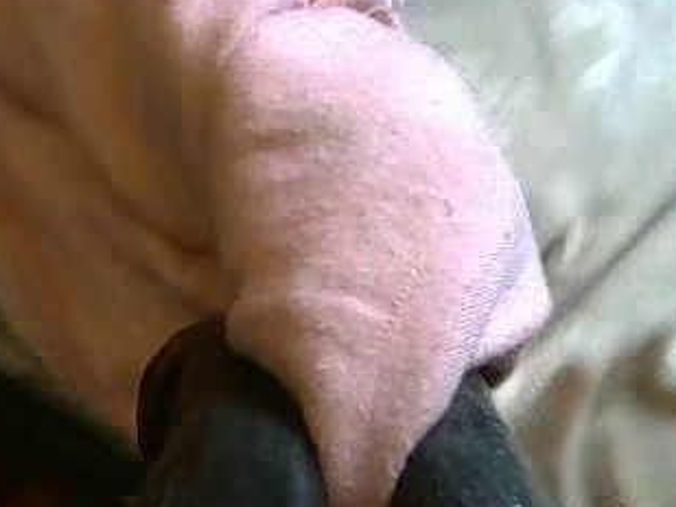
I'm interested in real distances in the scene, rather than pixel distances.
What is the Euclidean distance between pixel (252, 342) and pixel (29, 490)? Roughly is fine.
82 centimetres
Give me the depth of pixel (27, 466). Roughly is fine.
80 centimetres
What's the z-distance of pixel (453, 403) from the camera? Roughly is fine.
7 centimetres
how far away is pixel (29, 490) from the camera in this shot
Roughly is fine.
80 centimetres
